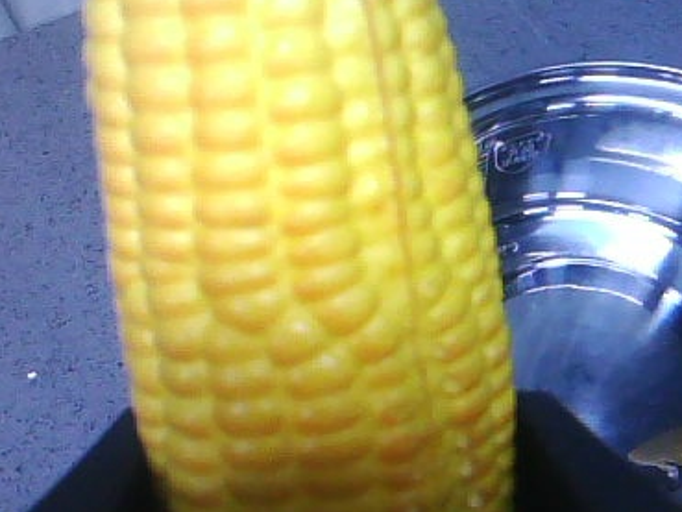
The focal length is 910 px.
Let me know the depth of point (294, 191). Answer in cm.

The estimated depth of point (294, 191) from the camera is 8.5 centimetres.

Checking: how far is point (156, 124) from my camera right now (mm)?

The depth of point (156, 124) is 86 millimetres.

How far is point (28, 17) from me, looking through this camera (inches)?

Point (28, 17) has a depth from the camera of 24.7 inches.

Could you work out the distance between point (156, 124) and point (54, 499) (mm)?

The actual distance between point (156, 124) and point (54, 499) is close to 39 millimetres.

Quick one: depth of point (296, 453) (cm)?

Relative to the camera, point (296, 453) sits at a depth of 9.0 centimetres.

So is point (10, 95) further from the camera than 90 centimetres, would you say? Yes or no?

No

